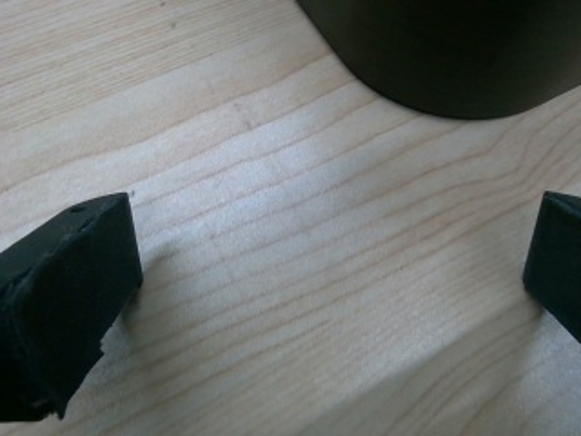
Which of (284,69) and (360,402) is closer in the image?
(360,402)

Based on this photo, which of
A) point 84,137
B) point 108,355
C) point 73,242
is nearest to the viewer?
point 73,242

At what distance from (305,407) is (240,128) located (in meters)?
0.073

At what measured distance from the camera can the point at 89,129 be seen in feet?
0.368

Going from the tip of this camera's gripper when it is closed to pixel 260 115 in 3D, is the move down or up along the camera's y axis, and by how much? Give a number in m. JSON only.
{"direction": "up", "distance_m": 0.031}

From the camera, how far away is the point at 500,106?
4.11 inches

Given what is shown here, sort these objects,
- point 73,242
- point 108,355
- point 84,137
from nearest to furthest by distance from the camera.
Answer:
point 73,242
point 108,355
point 84,137

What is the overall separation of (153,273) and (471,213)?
0.081m

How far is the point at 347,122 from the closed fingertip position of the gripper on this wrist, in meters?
0.029

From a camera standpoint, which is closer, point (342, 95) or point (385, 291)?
point (385, 291)

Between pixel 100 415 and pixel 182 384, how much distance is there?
0.70 inches

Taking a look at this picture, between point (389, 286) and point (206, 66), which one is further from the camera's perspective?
point (206, 66)

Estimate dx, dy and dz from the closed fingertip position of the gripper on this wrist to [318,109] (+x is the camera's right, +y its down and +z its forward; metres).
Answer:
(-0.006, -0.033, 0.002)

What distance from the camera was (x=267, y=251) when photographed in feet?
0.321

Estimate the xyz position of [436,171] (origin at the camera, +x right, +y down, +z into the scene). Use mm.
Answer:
(40, -13, 105)

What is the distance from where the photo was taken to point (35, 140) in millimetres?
111

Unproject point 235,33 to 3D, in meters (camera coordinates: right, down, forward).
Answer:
(-0.017, -0.058, 0.125)

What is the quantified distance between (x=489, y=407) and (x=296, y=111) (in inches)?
3.46

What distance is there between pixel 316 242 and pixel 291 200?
1.3 centimetres

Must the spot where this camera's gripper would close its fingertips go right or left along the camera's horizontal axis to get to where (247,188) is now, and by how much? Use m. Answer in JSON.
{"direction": "left", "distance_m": 0.025}

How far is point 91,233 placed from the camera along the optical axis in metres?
0.071

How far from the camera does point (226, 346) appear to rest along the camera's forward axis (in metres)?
0.090

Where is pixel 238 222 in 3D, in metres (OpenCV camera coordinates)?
(-0.013, 0.001, 0.101)

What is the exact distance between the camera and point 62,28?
0.127m

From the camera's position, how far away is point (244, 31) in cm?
12.5

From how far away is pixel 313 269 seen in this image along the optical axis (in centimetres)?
9.6

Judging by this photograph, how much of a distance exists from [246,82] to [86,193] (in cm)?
5.4
